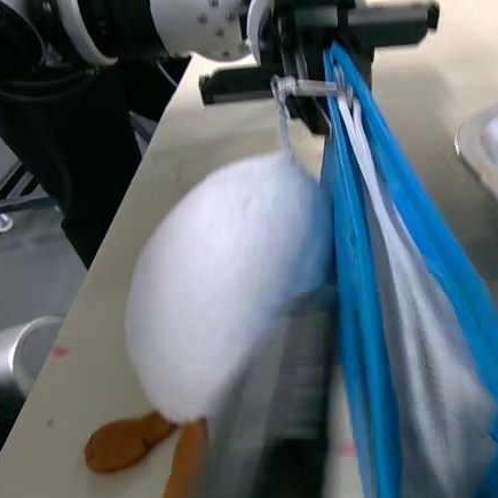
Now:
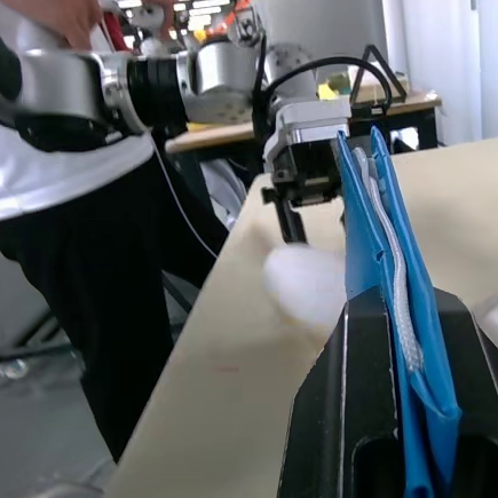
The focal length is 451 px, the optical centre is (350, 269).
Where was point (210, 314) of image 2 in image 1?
[174, 138]
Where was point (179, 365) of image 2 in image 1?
[141, 190]
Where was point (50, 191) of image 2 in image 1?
out of view
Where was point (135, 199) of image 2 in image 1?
hidden
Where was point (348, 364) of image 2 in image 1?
on the gripper
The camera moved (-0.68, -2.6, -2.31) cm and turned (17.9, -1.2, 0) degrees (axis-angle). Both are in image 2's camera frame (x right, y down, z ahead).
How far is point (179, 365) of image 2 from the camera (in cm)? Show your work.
Same point in image 1: (141, 190)
Lens distortion: small
Without the rotation = (141, 190) rotated by (-17.9, 1.2, 0) degrees = (153, 332)
Shift in y = 332 - 365 = -33 px
Pixels from centre = 332 - 269 = 63 px
Depth = (focal length * move down - pixels from centre * move ahead) / shift = (451 * (-2.6) - 63 * (-2.31)) / (-33) = (-1172.6 - (-145.53)) / (-33) = -1027.07 / (-33) = 31.1 cm
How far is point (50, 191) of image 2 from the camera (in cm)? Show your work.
Same point in image 1: out of view, so can't triangulate
Estimated depth: about 71.8 cm
